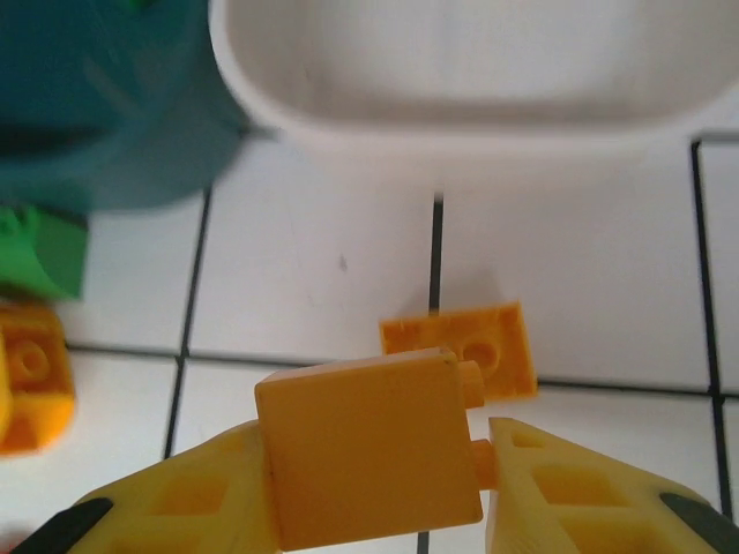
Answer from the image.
| spatial distance the spot at <700, 507> to the yellow-orange brick at pixel <363, 444> | 4.9 cm |
| the spot at <453, 334>-the yellow-orange brick at pixel <363, 444> closer to camera | The yellow-orange brick at pixel <363, 444> |
| depth of the spot at <106, 513> | 6.0 cm |
| camera depth of the spot at <700, 507> | 5.9 cm |
| the spot at <592, 245> z-depth | 17.5 cm |
| the spot at <643, 32> distance to camera | 18.3 cm |
| the spot at <99, 341> depth from viewpoint | 18.9 cm |
